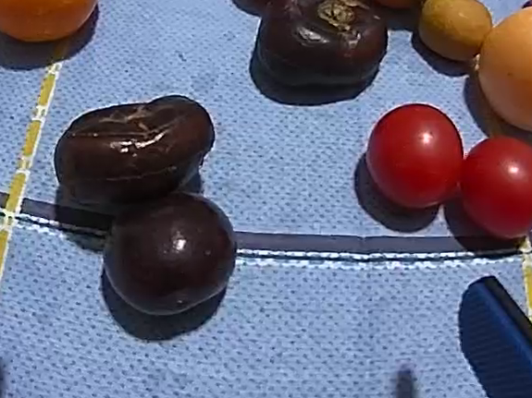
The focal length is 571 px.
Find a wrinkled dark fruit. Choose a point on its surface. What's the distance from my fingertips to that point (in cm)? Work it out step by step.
Where the fingertips would meet: at (224, 274), depth ≈ 13.1 cm
Wrinkled dark fruit: at (134, 146), depth ≈ 13.8 cm
Forward = object depth − fingertip depth = 13.8 − 13.1 = 0.7 cm
Right of the fingertips ≈ -2.2 cm
Down from the fingertips ≈ -3.0 cm
Straight-line distance = √(forward² + right² + down²) = √(0.7² + (-2.2)² + (-3.0)²) = 3.8 cm
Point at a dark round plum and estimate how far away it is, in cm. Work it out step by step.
Location: (168, 254)
Edges: (105, 278), (233, 234)
Size in pixels = √((233 − 105)² + (278 − 234)²) = 135 px
True size ≈ 3.3 cm
Distance = focal length × true size / size in pixels = 571 × 3.3 / 135 = 14.0 cm
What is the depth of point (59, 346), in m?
0.136
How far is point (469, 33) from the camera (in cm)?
18.9
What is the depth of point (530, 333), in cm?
8.3
